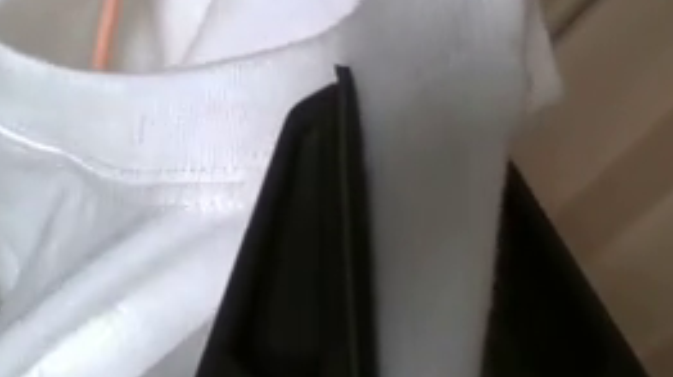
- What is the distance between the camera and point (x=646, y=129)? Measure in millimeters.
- 825 millimeters
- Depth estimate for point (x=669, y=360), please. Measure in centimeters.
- 84.5 centimeters
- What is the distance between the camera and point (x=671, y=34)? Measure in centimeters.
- 79.1 centimeters
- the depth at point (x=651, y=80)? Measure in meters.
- 0.812 meters
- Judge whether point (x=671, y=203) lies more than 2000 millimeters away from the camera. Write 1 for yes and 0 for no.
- 0
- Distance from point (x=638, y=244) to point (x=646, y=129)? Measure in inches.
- 4.7 inches
